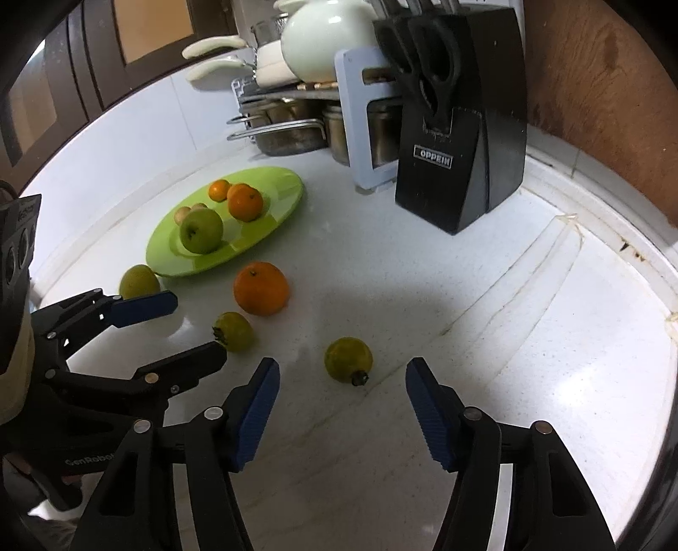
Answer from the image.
> I'm wondering how far the point at (239, 156) is from the point at (476, 164). Measure in centimetres. No need to be exact.
About 49 cm apart.
> I'm wondering how far the point at (451, 193) is from the point at (460, 352). Measure in centimetres. No need to be exact.
About 14 cm apart.
> I'm wondering how far the point at (495, 383) is from the point at (131, 242). Measure in centimetres. No need to be exact.
About 53 cm apart.
> What distance is the point at (476, 164) from the camera at, in centimetres? No need to be exact.
The camera is 18 cm from the point at (476, 164).
> Estimate how far from the lens the point at (460, 352) is. Measure in centimetres. No need to be exact.
Its depth is about 16 cm.
> What's the distance to the point at (239, 156) from the camera position, in centimetres? No need to be exact.
I'd estimate 48 cm.
> How far from the camera would you say the point at (495, 383) is, in centimetres? No need to be exact.
Roughly 14 cm.
